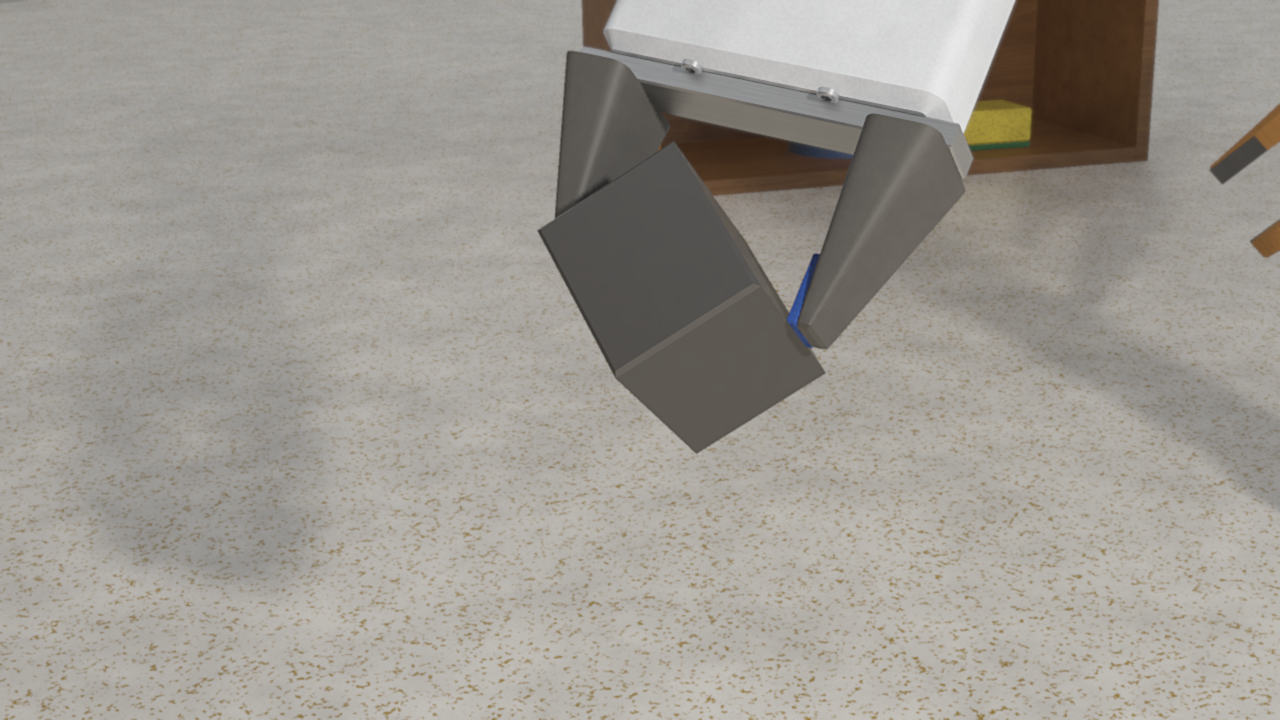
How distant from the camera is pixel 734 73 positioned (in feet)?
1.246

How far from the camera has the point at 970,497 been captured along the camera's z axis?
846mm

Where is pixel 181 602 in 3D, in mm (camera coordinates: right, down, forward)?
(-201, 106, 744)

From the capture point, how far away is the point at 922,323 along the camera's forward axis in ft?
3.779

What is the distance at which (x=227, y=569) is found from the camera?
777mm

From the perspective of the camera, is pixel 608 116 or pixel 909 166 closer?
pixel 909 166

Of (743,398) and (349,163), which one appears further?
(349,163)

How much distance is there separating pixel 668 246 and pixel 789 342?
0.036m

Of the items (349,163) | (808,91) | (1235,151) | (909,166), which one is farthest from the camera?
(349,163)

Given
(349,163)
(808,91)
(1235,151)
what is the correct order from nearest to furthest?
(808,91), (1235,151), (349,163)

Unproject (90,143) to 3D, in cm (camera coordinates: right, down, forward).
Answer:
(-62.7, -24.7, 193.4)

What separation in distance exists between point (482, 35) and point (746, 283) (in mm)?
2709

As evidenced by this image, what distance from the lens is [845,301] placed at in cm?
35.9

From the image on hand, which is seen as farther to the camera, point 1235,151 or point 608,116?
point 1235,151

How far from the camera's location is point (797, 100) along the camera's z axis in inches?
14.67

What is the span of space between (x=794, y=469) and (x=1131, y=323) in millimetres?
366

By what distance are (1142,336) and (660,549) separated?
1.529 feet

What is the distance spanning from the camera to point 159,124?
2.061 m

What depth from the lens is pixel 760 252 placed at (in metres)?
1.360

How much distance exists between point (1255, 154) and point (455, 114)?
127.9cm

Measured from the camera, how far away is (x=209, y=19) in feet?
10.999

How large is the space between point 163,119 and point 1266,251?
5.041 ft

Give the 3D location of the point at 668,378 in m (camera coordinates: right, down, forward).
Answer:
(0.006, 0.004, 0.354)
